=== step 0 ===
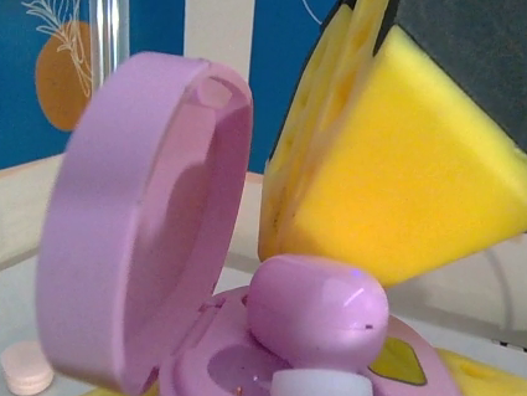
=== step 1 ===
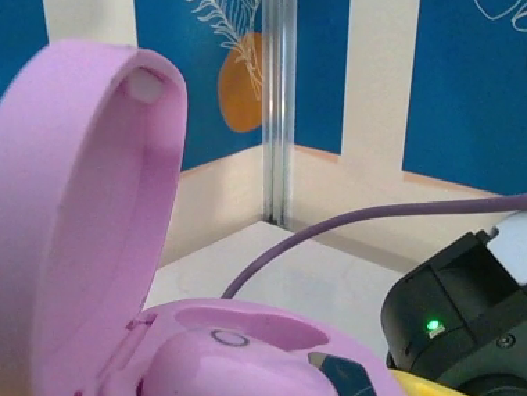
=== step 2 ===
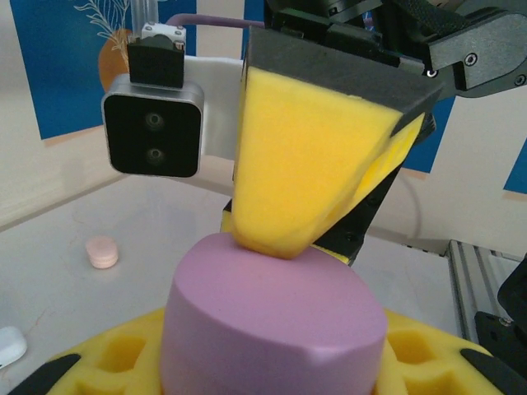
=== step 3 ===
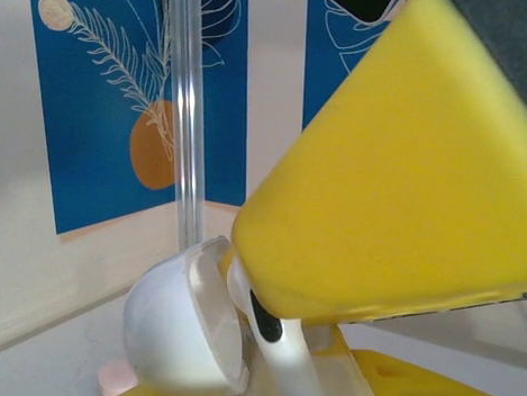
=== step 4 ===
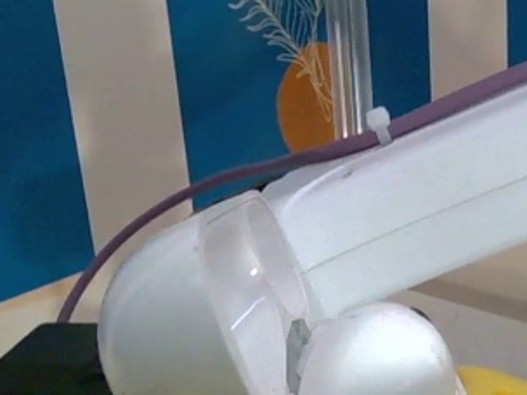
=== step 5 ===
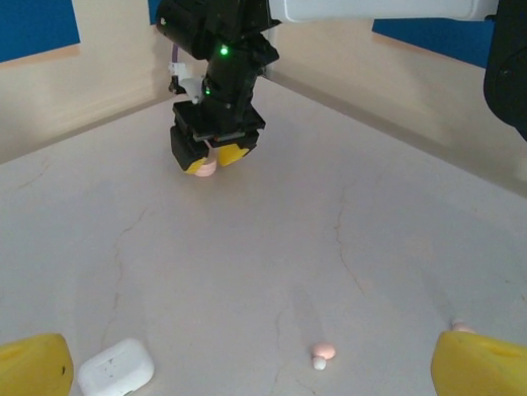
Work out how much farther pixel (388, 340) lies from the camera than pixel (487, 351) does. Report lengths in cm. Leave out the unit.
31.5

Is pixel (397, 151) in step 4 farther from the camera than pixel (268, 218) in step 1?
No

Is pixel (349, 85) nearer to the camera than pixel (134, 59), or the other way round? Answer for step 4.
pixel (134, 59)

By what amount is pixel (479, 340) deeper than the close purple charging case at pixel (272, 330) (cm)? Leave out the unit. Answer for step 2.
36.6

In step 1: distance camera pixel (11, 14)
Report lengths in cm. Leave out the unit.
58.3

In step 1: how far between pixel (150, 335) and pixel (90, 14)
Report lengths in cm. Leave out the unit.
65.8

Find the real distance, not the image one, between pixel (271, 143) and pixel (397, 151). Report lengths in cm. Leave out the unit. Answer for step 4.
63.7

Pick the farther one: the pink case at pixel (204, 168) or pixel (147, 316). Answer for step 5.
pink case at pixel (204, 168)

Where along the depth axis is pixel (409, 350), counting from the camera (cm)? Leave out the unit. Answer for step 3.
58.9

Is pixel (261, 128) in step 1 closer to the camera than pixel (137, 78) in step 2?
No

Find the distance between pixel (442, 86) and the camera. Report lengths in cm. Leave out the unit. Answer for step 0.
5.8

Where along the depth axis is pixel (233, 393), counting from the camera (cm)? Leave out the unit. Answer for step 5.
34.0

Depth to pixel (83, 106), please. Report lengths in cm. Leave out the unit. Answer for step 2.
64.5

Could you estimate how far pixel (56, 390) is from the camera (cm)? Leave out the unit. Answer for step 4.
30.6

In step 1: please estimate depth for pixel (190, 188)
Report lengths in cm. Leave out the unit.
85.4

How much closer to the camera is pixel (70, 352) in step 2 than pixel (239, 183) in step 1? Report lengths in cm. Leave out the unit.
88.5

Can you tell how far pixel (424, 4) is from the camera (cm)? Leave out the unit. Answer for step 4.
83.4

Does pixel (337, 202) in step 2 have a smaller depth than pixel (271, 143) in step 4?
Yes

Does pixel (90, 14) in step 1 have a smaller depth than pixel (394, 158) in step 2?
No

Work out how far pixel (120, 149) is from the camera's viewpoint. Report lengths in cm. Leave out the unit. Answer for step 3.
74.7

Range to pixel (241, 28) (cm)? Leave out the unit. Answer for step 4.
81.5

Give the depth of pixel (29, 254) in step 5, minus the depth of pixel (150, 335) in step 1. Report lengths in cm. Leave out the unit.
35.8

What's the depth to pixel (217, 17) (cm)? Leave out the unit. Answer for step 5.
37.4

